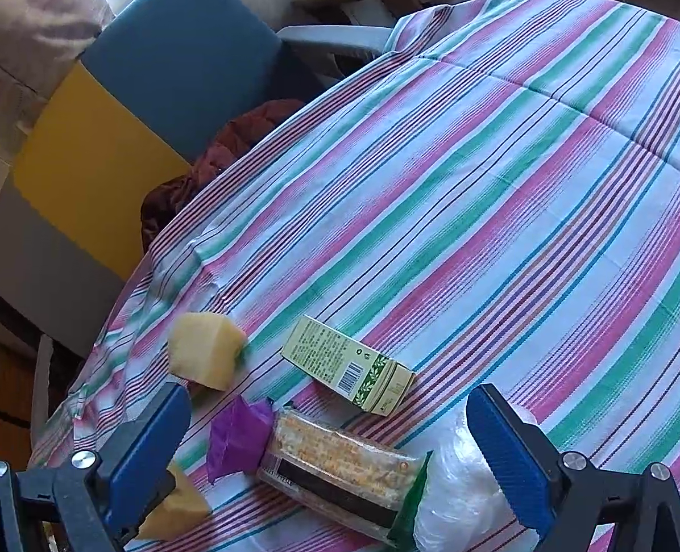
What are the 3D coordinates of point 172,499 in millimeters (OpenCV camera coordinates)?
(-117, 158, 190)

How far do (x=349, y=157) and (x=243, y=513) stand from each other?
30.6 cm

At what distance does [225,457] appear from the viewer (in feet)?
0.560

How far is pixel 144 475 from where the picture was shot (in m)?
0.071

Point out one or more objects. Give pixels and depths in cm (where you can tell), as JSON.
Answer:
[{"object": "striped tablecloth", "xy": [558, 172], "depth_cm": 19.2}, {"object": "clear plastic bag", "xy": [455, 490]}, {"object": "green box", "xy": [350, 365], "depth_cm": 17.7}, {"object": "cracker pack", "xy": [341, 473], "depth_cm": 16.0}, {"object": "purple wrapper", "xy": [239, 436], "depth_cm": 17.9}]

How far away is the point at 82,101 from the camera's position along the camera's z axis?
23.45 inches

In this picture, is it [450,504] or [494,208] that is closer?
[450,504]

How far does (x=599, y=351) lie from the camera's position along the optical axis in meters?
0.136

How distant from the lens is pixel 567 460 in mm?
64

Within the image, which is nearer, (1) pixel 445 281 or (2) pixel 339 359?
(2) pixel 339 359

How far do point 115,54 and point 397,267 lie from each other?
0.844 metres

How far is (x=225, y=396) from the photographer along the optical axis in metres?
0.255

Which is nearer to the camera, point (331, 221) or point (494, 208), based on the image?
point (494, 208)

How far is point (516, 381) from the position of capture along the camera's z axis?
155 millimetres

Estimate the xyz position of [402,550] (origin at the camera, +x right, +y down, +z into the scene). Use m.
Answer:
(0.034, 0.141, 0.138)

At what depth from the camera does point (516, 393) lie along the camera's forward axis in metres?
0.152

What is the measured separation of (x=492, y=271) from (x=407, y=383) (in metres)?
0.080

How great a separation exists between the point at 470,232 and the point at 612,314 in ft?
0.337
